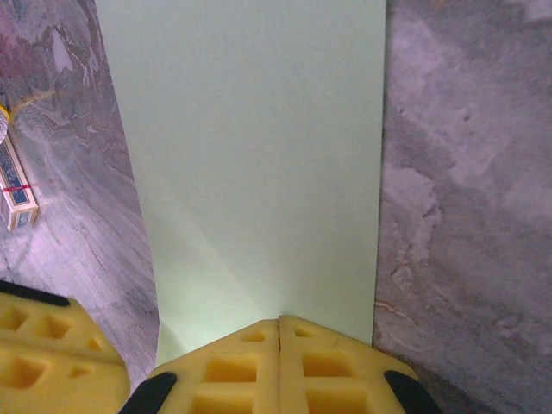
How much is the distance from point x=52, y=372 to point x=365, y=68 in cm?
about 11.9 centimeters
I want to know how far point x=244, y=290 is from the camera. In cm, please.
about 10.2 centimeters
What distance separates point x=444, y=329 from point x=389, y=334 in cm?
about 1.2 centimeters
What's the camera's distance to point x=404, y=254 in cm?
about 6.3 centimeters
